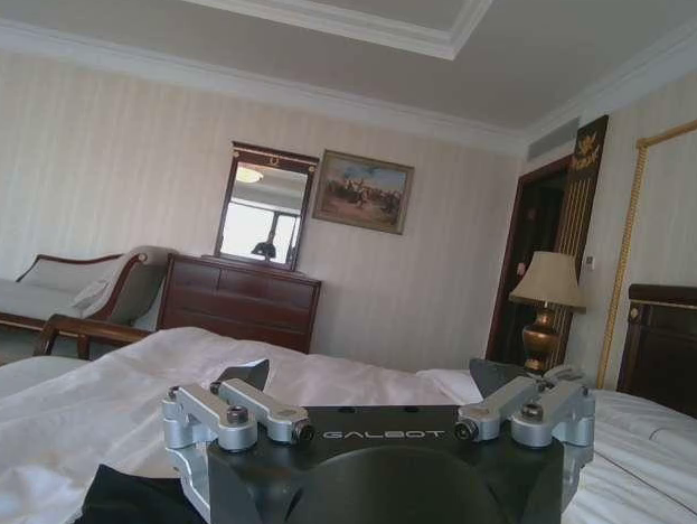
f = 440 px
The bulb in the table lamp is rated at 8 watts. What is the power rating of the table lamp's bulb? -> The bulb in the table lamp is rated at 8 watts.
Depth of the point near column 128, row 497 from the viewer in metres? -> Approximately 0.51 meters.
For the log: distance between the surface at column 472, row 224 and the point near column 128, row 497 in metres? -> Approximately 3.56 meters.
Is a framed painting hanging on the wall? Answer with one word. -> Yes
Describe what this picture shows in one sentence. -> A robot gripper is held over a bed with white bedding in a room with dark wooden furniture and pale striped walls.
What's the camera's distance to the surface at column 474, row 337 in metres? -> Approximately 3.76 meters.
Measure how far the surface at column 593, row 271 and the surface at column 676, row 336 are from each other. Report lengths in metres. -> Approximately 0.74 meters.
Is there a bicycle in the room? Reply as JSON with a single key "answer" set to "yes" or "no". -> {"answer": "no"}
